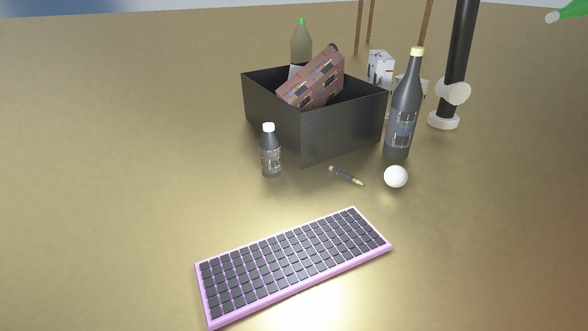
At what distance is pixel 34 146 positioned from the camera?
919mm

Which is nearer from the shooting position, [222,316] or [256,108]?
[222,316]

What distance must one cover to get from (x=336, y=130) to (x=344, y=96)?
0.853ft

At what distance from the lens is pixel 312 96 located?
80.0cm

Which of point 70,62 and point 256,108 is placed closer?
point 256,108

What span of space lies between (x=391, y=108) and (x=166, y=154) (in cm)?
67.4

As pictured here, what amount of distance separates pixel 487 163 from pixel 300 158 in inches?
21.03

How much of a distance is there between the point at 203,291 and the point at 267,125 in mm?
390

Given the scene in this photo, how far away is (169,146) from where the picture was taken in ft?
2.99

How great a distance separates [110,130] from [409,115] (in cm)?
99.0

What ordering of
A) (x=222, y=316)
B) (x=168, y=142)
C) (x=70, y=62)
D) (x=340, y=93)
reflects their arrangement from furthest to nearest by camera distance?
(x=70, y=62), (x=340, y=93), (x=168, y=142), (x=222, y=316)

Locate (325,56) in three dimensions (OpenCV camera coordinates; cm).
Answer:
(8.5, -29.5, 77.2)

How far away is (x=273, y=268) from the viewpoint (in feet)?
1.67

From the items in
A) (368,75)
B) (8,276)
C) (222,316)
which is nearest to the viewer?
(222,316)

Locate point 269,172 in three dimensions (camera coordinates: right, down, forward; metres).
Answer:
(-0.065, 0.018, 0.751)

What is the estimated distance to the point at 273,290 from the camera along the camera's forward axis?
47.4 centimetres

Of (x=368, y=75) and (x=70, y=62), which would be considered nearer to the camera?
(x=368, y=75)

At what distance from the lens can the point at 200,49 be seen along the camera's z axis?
2.07 m

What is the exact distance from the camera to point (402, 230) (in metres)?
0.60

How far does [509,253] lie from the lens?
0.55 metres

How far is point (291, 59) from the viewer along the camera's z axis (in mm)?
1138

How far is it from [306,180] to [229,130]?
1.296ft

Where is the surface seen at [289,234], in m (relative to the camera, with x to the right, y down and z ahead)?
(-0.010, 0.140, 0.575)
